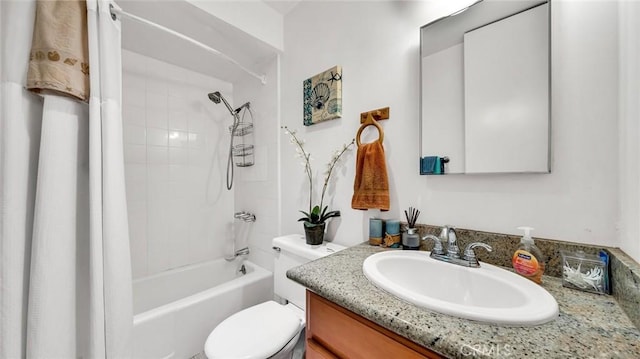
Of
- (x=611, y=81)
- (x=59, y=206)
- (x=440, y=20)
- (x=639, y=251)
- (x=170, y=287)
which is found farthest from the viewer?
(x=170, y=287)

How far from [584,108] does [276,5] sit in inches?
69.6

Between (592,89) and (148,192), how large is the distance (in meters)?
2.46

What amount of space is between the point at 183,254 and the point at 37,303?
4.01ft

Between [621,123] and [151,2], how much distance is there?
2041mm

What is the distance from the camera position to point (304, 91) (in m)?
1.47

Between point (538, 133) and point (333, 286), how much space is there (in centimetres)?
81

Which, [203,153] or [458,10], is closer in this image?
[458,10]

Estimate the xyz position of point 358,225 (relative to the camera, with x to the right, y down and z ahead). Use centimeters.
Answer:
(21, 25, 120)

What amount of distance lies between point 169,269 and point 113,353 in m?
1.09

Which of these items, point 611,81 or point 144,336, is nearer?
point 611,81

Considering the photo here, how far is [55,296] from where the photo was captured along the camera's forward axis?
76 cm

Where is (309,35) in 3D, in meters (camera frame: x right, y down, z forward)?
(-0.07, -0.97, 1.49)

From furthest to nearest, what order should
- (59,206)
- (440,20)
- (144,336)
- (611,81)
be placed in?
(144,336) > (440,20) > (59,206) > (611,81)

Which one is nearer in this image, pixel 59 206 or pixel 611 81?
pixel 611 81

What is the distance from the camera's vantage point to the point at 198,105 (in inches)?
79.3

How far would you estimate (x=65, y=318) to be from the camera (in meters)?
0.78

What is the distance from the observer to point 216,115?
2.12 metres

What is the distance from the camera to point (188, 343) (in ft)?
4.11

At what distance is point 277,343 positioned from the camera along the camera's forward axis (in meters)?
0.95

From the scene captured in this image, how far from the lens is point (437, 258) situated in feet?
2.63

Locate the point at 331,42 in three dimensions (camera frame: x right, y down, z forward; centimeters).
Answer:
(7, -84, 135)

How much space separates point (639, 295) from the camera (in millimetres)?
433
